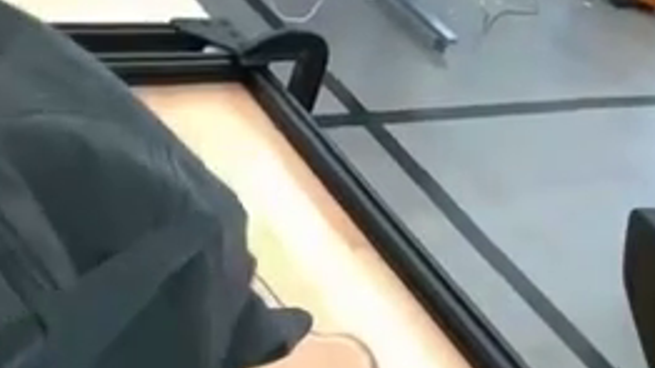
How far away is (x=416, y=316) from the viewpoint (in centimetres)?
53.4

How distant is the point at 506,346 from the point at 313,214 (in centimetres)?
16.5

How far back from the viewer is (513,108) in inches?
112.17

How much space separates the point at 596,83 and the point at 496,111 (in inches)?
26.66

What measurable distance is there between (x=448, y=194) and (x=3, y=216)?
2.069 m

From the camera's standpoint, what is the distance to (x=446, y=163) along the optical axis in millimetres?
2422

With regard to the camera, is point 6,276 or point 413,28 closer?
point 6,276

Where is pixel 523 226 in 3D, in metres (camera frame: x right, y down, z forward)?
(0.550, 0.115, 2.265)

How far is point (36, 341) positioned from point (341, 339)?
0.437 meters

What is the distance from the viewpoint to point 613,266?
7.329ft

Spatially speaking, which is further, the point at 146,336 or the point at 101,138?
the point at 101,138

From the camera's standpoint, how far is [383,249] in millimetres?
578

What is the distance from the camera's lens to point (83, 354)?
0.226 ft

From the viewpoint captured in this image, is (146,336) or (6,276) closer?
(146,336)

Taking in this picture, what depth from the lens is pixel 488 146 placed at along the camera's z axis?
8.475 ft

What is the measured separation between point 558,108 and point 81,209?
2853 mm

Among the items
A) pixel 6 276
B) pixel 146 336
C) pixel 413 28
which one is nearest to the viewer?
pixel 146 336

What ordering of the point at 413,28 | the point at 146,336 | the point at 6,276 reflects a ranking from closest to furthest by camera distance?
the point at 146,336, the point at 6,276, the point at 413,28

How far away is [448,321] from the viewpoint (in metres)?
0.533

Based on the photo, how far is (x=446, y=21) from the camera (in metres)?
3.320

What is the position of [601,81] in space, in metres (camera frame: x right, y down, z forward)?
(1.128, -0.424, 3.264)

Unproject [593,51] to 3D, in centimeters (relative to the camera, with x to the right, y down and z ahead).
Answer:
(119.2, -59.4, 353.4)

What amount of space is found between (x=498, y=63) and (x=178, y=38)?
100.57 inches
